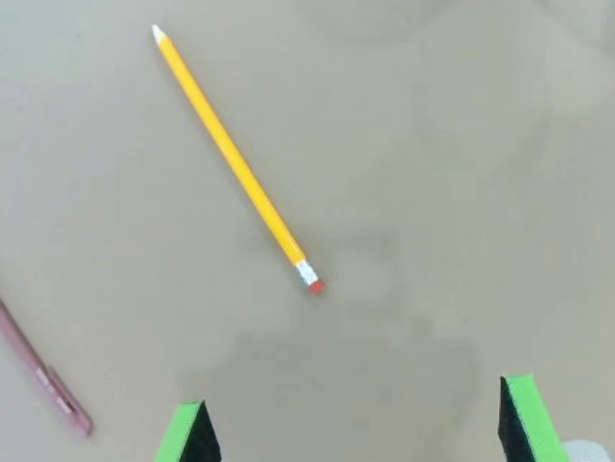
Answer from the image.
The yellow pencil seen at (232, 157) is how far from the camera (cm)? 28.4 cm.
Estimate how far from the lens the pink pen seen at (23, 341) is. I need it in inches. 11.1 in.
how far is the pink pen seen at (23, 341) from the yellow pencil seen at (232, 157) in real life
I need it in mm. 168 mm.
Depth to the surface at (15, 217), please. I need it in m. 0.292 m.
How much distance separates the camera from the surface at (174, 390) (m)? 0.278 m.
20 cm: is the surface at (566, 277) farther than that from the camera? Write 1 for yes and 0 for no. 1
